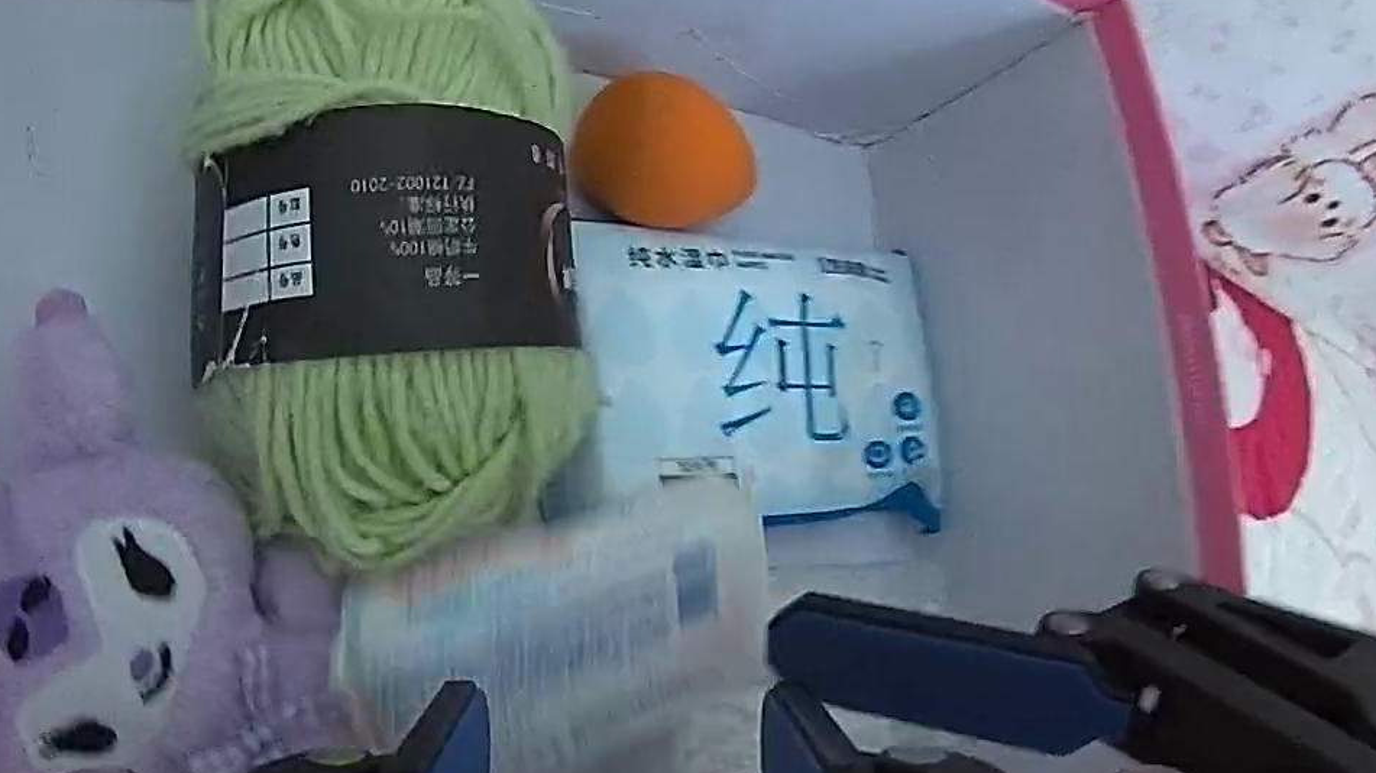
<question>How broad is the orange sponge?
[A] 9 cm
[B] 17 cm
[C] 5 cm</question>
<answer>[C]</answer>
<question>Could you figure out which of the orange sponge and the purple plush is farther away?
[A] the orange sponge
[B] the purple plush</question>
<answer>[A]</answer>
